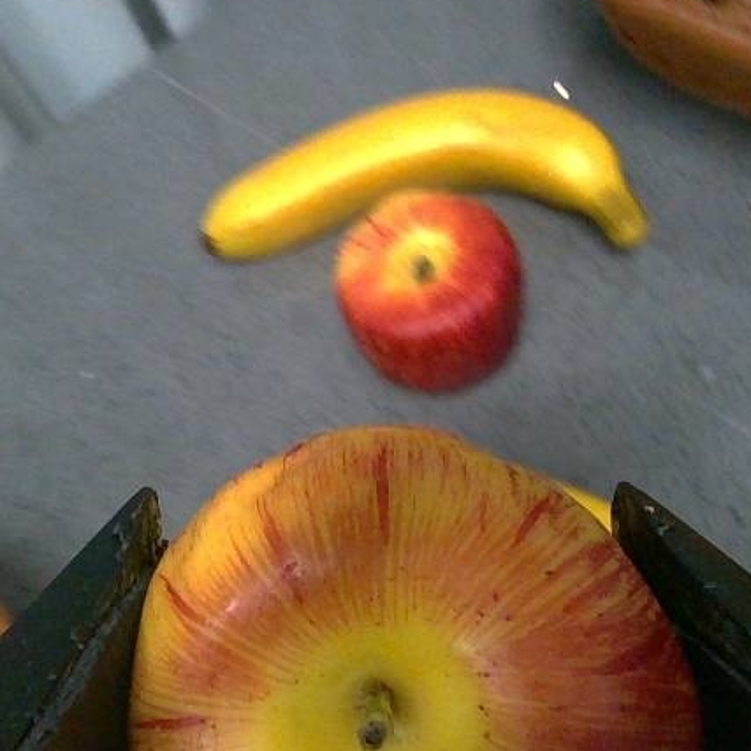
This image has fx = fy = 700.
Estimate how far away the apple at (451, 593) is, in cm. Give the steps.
Actual size ~ 5.4 cm
Opposite edges: (148, 593), (651, 593)
Size in pixels = 651 - 148 = 503 px
Distance = focal length * actual size / size in pixels = 700 * 5.4 / 503 = 7.5 cm
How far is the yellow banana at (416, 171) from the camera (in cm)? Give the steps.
Actual size ~ 16.4 cm
Opposite edges: (240, 176), (621, 166)
Size in pixels = sqrt((621 - 240)**2 + (176 - 166)**2) = 381 px
Distance = focal length * actual size / size in pixels = 700 * 16.4 / 381 = 30.1 cm
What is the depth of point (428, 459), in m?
0.077
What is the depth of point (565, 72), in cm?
35.2
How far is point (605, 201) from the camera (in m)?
0.273
